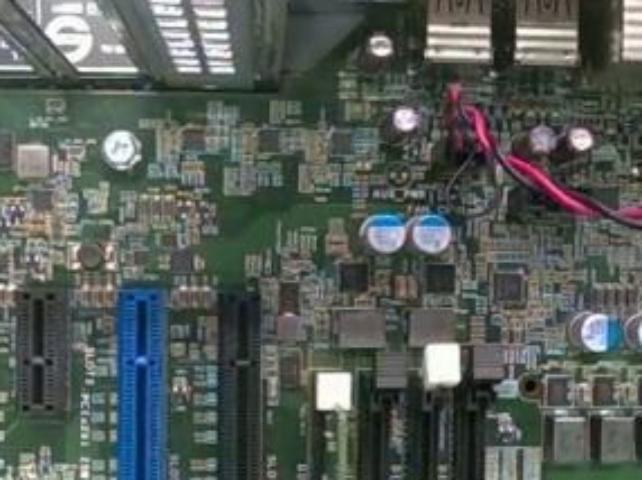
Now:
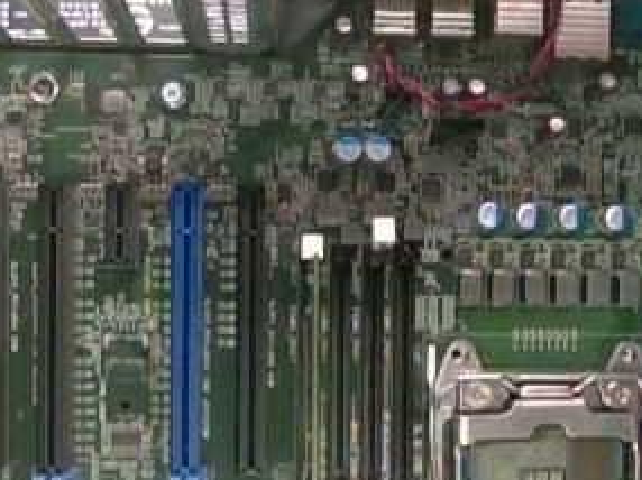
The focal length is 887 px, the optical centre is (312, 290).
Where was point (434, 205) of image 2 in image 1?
[512, 313]
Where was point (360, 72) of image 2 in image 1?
[404, 117]
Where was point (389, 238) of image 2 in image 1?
[451, 376]
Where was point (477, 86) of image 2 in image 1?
[581, 138]
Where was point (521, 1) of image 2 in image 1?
out of view
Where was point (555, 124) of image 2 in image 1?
out of view
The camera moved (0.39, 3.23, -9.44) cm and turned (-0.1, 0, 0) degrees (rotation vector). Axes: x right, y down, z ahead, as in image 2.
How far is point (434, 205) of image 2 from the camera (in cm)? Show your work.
Match in image 1: (512, 313)
Lens distortion: small
Without the rotation = (512, 313) rotated by (0.1, 0, 0) degrees = (512, 311)
Parallax in y = 311 - 205 = 106 px
Pixels from centre = 311 - 290 = 21 px
Depth = (focal length × move down - pixels from centre × move ahead) / parallax = (887 × 3.23 - 21 × (-9.44)) / 106 = (2865.01 - (-198.24)) / 106 = 3063.25 / 106 = 28.9 cm
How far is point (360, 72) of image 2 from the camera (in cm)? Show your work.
Match in image 1: (404, 117)
Lens distortion: small
Without the rotation = (404, 117) rotated by (0.1, 0, 0) degrees = (404, 115)
Parallax in x = 404 - 360 = 44 px
Pixels from centre = 404 - 312 = 92 px
Depth = (focal length × move right - pixels from centre × move ahead) / parallax = (887 × 0.39 - 92 × (-9.44)) / 44 = (345.93 - (-868.48)) / 44 = 1214.41 / 44 = 27.6 cm
